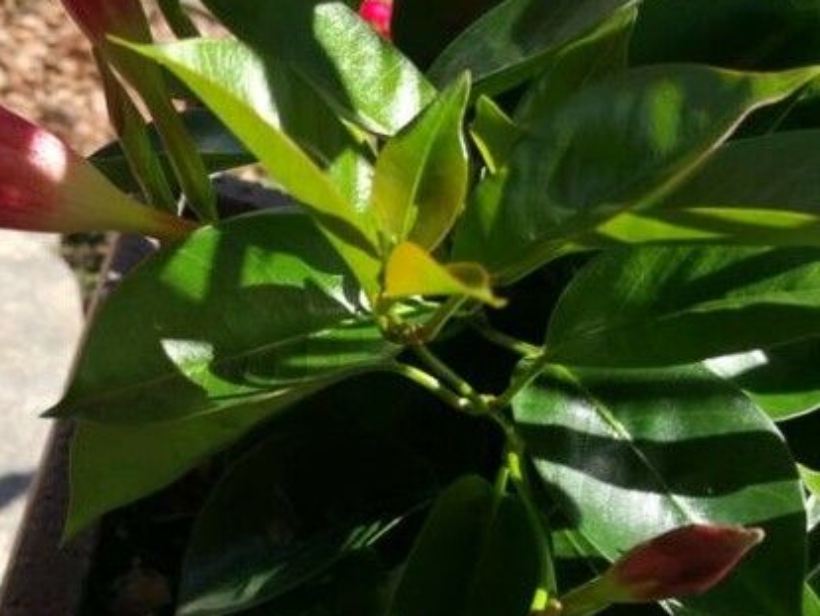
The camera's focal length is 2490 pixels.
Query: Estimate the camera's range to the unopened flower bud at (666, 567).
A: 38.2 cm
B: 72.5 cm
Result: A
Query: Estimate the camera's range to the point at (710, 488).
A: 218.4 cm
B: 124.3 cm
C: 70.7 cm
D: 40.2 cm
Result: D
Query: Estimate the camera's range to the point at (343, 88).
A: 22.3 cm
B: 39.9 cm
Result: B
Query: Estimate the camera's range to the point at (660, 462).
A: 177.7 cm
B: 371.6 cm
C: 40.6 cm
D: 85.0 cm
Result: C
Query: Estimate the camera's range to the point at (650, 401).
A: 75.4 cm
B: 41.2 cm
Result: B
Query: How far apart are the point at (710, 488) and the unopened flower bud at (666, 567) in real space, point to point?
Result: 2.5 cm
